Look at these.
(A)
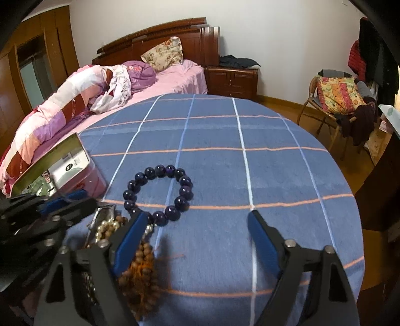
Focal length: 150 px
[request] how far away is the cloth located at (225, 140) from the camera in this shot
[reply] 22.6 centimeters
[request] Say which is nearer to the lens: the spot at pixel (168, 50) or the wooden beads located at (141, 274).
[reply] the wooden beads located at (141, 274)
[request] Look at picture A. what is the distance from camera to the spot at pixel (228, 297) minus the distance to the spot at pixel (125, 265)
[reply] 2.7 centimeters
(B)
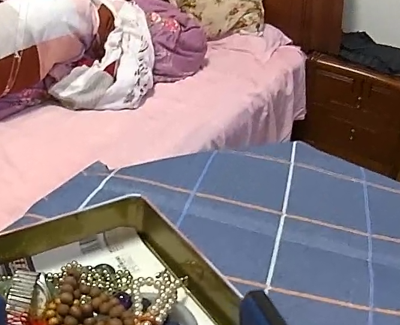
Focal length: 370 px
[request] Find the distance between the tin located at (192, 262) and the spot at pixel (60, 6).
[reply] 88.3 centimeters
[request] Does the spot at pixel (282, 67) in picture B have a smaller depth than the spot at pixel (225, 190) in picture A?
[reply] no
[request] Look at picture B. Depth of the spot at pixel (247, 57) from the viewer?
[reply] 143.6 centimeters
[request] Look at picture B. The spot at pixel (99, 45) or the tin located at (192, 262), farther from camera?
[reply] the spot at pixel (99, 45)
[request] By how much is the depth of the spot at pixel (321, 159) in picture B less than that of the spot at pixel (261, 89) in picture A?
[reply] 113.4 centimeters
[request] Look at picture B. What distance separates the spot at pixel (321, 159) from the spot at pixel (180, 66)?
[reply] 81.0 centimeters
